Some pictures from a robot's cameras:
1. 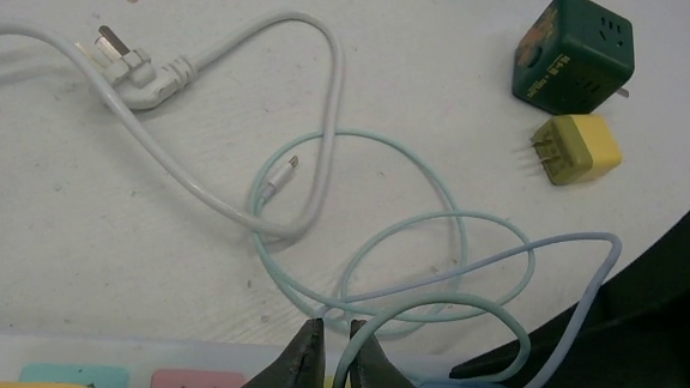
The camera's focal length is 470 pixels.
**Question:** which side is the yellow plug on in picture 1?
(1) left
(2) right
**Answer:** 2

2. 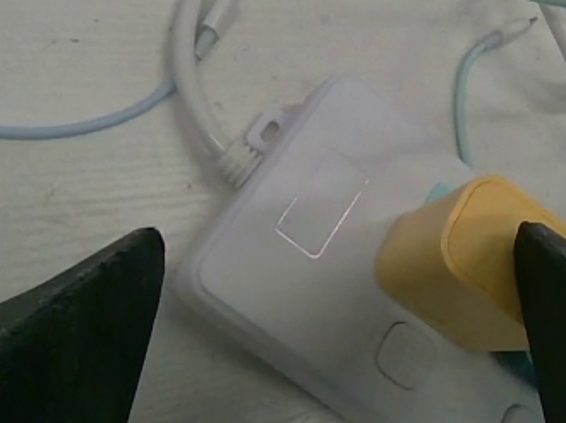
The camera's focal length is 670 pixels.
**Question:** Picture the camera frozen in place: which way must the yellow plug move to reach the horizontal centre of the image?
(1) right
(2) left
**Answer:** 2

